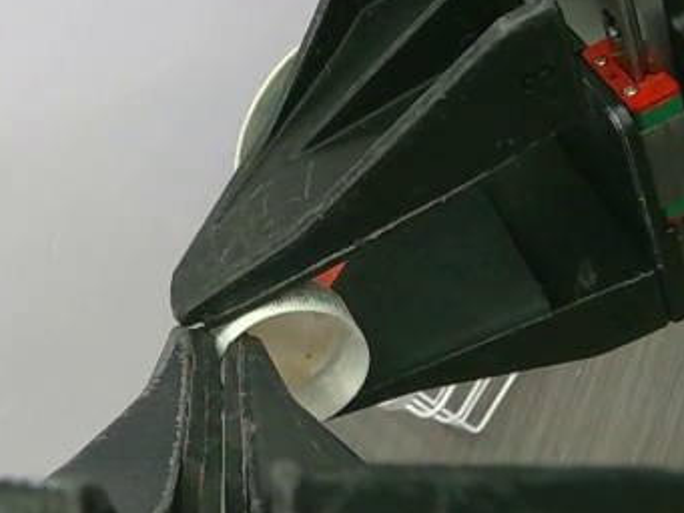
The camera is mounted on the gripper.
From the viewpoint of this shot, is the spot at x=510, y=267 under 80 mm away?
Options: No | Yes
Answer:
No
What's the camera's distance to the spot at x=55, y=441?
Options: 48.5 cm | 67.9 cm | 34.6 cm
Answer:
67.9 cm
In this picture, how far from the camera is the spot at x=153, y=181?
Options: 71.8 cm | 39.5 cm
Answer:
71.8 cm
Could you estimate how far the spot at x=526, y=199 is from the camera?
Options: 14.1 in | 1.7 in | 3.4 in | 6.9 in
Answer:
6.9 in
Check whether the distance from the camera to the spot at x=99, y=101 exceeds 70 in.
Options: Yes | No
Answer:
No
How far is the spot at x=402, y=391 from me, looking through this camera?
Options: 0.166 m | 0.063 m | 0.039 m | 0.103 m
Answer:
0.166 m
